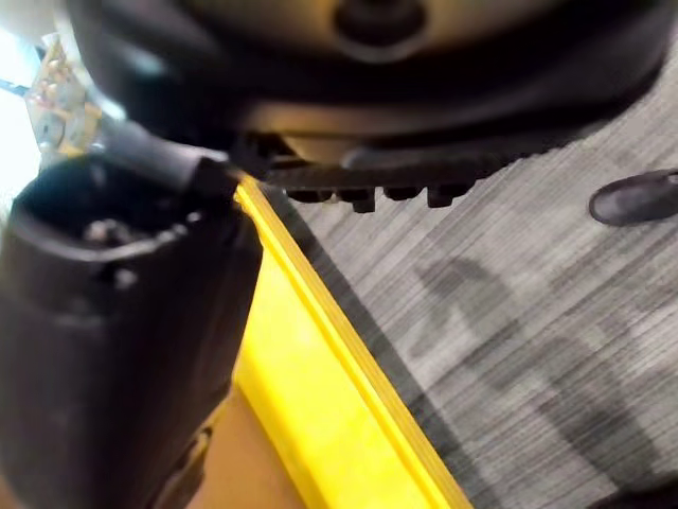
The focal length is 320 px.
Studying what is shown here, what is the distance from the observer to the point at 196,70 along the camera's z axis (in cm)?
4.3

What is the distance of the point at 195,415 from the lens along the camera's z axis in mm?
63

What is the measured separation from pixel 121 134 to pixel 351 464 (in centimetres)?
50.0

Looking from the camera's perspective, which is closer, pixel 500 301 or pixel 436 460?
pixel 436 460

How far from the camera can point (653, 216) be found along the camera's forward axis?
478 mm

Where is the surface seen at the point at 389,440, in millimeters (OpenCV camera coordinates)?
(55, 235, 418)

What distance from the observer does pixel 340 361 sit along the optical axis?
451mm

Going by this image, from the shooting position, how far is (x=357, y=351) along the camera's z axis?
460 mm

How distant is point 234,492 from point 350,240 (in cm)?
49.3

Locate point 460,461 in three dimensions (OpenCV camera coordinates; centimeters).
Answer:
(22.1, 39.2, 62.4)

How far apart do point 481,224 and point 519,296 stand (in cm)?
14.7

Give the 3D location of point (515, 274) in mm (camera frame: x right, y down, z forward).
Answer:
(304, 24, 577)

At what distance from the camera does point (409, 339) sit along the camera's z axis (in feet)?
2.19

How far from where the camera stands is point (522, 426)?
1.882 feet

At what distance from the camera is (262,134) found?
0.168ft

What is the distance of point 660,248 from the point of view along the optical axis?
1.599ft

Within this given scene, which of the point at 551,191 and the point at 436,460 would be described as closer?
the point at 436,460

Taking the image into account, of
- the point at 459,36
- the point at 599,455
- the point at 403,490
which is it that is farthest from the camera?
the point at 599,455

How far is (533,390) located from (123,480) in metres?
0.66

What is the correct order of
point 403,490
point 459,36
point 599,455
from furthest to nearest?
point 599,455
point 403,490
point 459,36

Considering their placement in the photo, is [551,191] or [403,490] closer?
[403,490]

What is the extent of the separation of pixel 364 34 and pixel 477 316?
0.63 meters

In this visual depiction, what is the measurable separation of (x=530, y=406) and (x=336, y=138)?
0.67 m
